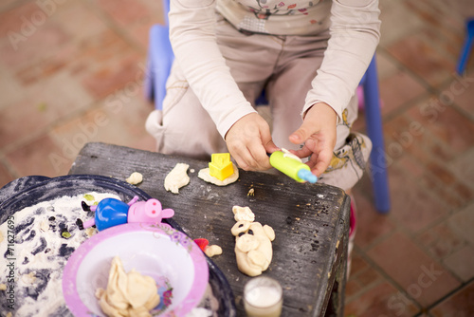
the flattened dough piece at (x=216, y=180) real-world length ... 5.5 cm
the pink plastic toy real-world length ... 11.7 cm
the yellow plastic dough tool at (x=292, y=167) width estimate ... 2.5 cm
closer: the pink plastic toy or the gray pant ... The pink plastic toy
breadth of the dough figure at (x=252, y=246) ... 4.9 cm
camera-to-dough figure at (x=252, y=246) distance ... 83.4 cm
foreground pick, the flattened dough piece at (x=216, y=180) vs the blue plastic chair at (x=369, y=88) ... The flattened dough piece
